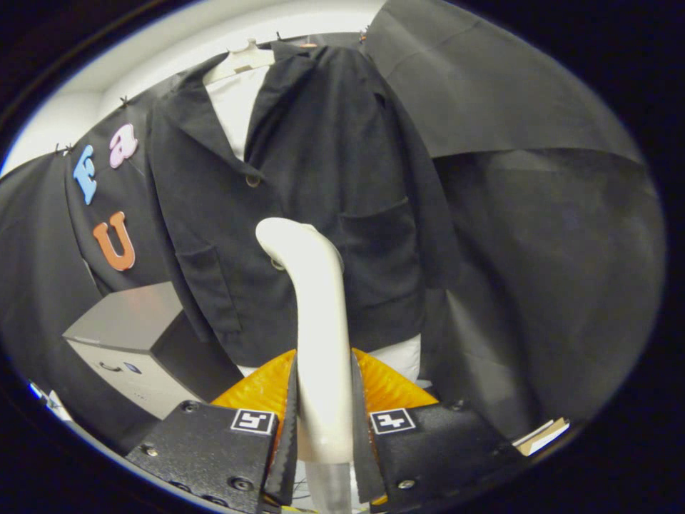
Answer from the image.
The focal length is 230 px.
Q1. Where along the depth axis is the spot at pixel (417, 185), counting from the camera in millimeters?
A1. ~314 millimetres

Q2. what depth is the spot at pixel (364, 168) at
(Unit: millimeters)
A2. ~280 millimetres

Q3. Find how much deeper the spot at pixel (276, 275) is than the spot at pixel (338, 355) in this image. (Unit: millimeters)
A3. ~187 millimetres

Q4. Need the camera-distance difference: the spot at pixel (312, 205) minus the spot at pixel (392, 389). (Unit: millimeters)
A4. ~194 millimetres

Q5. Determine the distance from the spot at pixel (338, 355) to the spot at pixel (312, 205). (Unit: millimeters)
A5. ~222 millimetres

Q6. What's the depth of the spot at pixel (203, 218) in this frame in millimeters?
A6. ~272 millimetres

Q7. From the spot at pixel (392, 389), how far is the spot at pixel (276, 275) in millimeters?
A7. ~243 millimetres

